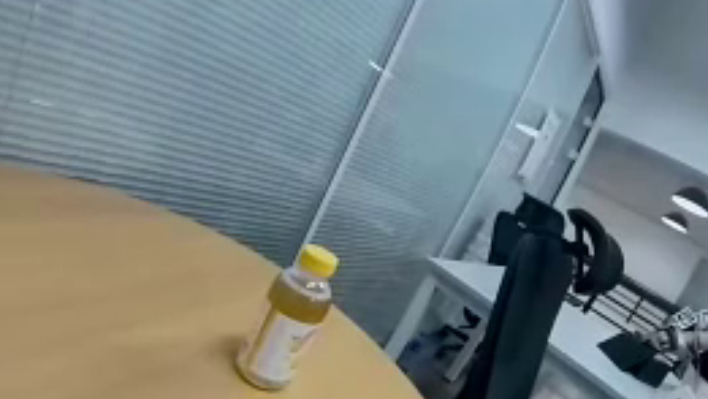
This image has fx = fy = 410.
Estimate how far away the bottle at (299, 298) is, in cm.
45.9
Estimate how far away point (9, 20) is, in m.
0.580
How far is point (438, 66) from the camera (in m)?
1.366
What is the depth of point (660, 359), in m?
1.100
